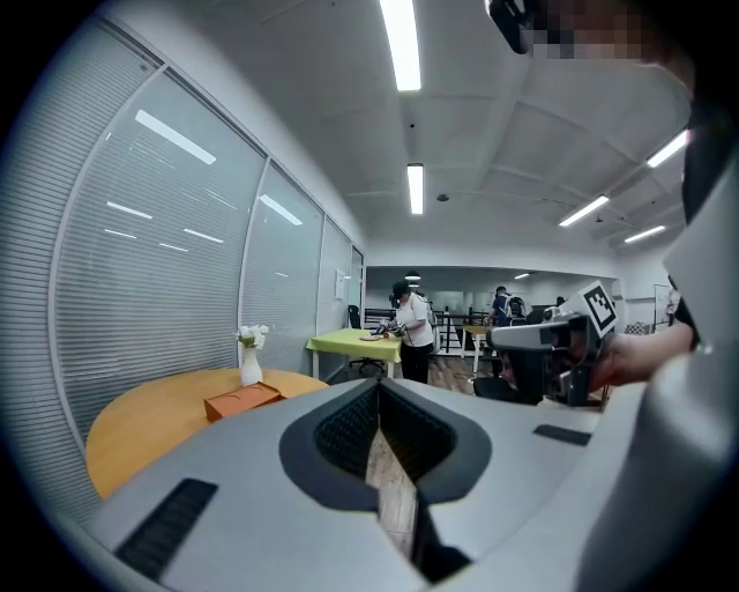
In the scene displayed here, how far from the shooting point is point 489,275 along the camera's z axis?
4639 millimetres

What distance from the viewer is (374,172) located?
9.486 ft

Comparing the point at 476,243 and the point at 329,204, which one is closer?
the point at 329,204

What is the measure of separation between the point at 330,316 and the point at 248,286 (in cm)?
145.8

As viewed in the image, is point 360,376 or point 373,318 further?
point 373,318

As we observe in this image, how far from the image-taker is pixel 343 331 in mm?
2572

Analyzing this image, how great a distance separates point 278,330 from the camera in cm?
147.1

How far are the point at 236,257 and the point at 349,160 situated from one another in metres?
2.647

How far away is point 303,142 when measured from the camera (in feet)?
5.022

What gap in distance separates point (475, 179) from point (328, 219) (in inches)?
117.25

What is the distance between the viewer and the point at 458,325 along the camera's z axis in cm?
409.2

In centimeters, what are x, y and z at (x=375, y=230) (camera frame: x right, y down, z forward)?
(11.0, -164.5, 426.6)

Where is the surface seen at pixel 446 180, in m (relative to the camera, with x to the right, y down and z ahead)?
(1.516, -2.326, 3.012)

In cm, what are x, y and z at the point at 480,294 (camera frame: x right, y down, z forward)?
(325.7, -3.4, 470.3)

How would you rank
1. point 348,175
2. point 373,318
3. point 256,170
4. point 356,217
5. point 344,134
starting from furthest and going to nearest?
point 373,318, point 356,217, point 348,175, point 344,134, point 256,170

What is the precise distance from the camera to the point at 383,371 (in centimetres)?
283.7

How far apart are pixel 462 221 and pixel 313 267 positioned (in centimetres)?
366.6

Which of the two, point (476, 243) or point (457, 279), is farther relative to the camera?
point (457, 279)

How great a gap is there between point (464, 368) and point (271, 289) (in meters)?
3.327

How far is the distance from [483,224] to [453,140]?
2.246 metres

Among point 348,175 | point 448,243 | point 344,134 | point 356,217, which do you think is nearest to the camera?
point 344,134

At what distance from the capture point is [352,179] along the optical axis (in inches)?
122.35

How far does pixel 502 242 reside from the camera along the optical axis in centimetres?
350.1
